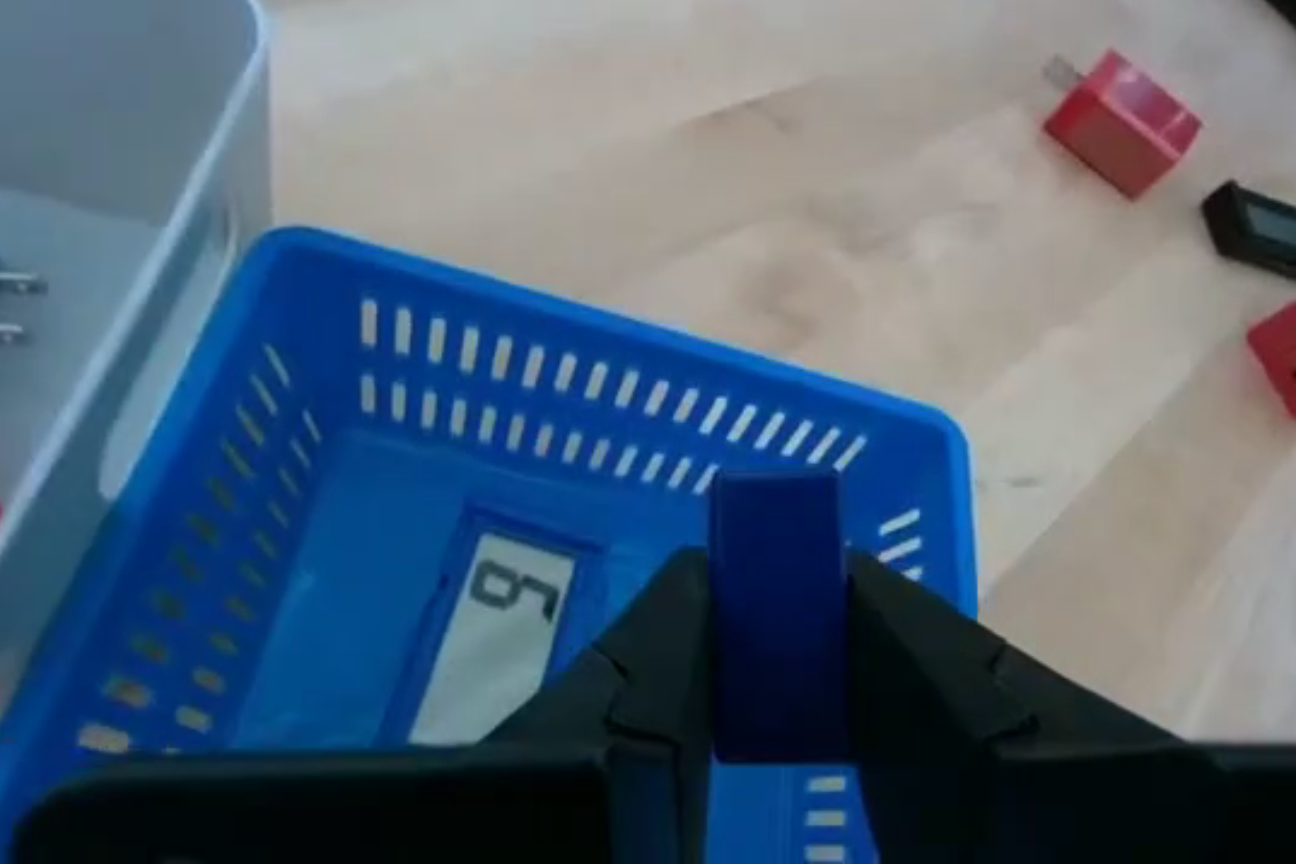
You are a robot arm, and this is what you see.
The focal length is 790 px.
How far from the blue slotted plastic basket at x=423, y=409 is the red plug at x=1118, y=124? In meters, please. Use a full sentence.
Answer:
The distance from the red plug at x=1118, y=124 to the blue slotted plastic basket at x=423, y=409 is 0.317 meters.
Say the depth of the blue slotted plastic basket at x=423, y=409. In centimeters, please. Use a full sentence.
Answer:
Looking through the camera, the blue slotted plastic basket at x=423, y=409 is about 19.7 centimeters away.
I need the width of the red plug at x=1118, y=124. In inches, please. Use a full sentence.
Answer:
The estimated width of the red plug at x=1118, y=124 is 1.8 inches.
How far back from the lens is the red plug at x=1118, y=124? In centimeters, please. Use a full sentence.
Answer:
In camera coordinates, the red plug at x=1118, y=124 has a depth of 33.8 centimeters.
